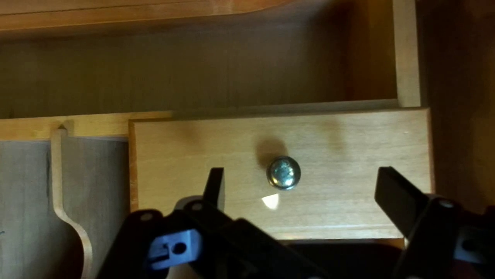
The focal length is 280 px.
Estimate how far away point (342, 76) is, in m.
0.37
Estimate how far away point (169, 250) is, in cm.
11.1
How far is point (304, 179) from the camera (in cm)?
21.0
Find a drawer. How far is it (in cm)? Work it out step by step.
Pixel: (185, 155)
Edges: (137, 184), (429, 173)
Apparent size = √((429 − 137)² + (184 − 173)²) = 292 px
Actual size ≈ 21.4 cm
Depth = focal length × actual size / apparent size = 280 × 21.4 / 292 = 20.5 cm
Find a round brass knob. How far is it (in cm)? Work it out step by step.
Pixel: (284, 173)
Edges: (271, 185), (296, 161)
Apparent size = √((296 − 271)² + (185 − 161)²) = 35 px
Actual size ≈ 2.3 cm
Depth = focal length × actual size / apparent size = 280 × 2.3 / 35 = 18.4 cm
